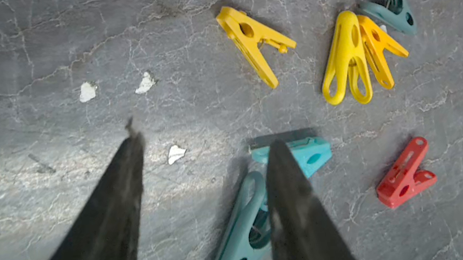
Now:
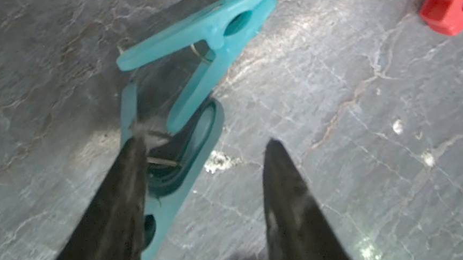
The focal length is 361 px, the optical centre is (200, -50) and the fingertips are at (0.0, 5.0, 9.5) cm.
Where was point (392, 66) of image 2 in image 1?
[358, 216]
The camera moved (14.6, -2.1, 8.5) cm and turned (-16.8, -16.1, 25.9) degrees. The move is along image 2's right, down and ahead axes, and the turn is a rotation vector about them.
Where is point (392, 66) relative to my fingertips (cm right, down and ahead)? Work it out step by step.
Match in image 1: (358, 216)
Lens distortion: small
Without the rotation = (358, 216) rotated by (16.8, 16.1, -25.9) degrees = (555, -1)
Parallax in x = 555 − 392 = 163 px
Pixels from centre = 555 − 200 = 355 px
Depth = (focal length × move right − pixels from centre × move ahead) ÷ parallax = (361 × 14.6 − 355 × 8.5) ÷ 163 = (5270.6 − 3017.5) ÷ 163 = 2253.1 ÷ 163 = 13.8 cm
Right of the camera ≈ 7.4 cm
Down from the camera ≈ 4.2 cm
From the fingertips = (right, down, depth) − fingertips = (7.4, 4.2, 13.8) − (0.0, 5.0, 9.5) = (7.4, -0.8, 4.3) cm
Would closing now pinch that exact spot? no
